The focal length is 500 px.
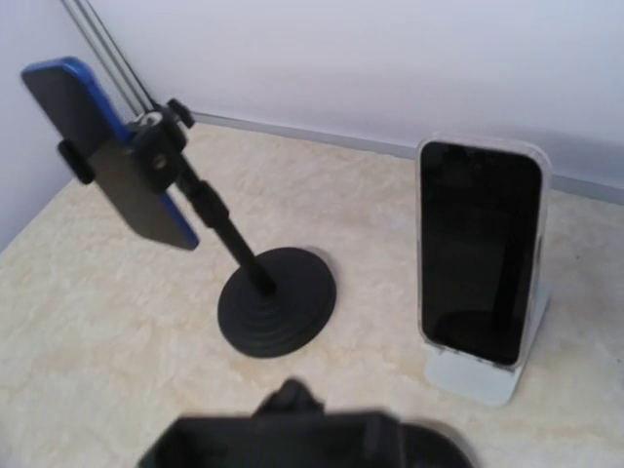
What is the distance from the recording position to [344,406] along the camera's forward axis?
36.4cm

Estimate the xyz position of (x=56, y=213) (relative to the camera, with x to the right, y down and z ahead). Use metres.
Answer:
(-0.390, -0.033, 0.723)

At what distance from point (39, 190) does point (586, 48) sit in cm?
81.1

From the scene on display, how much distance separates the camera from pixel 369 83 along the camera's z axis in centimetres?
52.3

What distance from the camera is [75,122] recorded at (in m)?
0.27

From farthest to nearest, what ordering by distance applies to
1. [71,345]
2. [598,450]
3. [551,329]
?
[71,345]
[551,329]
[598,450]

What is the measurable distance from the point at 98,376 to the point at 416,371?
0.31 meters

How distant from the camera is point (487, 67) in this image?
417 millimetres

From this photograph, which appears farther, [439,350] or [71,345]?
[71,345]

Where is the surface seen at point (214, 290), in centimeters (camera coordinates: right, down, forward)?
(-9.4, 5.6, 49.4)

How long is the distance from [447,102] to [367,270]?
0.19m

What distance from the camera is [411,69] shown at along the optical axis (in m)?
0.47

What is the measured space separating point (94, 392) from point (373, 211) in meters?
0.33

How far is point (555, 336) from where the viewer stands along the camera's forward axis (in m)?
0.34

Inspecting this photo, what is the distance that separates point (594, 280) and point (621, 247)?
0.136 ft

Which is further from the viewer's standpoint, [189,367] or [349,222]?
[349,222]

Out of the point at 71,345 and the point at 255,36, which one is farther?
the point at 255,36

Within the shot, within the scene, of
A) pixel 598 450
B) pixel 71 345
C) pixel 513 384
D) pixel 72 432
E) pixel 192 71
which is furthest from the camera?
pixel 192 71

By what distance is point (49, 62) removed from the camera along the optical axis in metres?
0.24

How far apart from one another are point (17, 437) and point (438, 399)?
418 mm

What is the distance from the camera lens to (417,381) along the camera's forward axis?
0.36 m

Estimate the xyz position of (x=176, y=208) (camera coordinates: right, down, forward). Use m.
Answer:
(-0.079, -0.016, 0.297)

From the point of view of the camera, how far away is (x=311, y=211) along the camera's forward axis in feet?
1.71
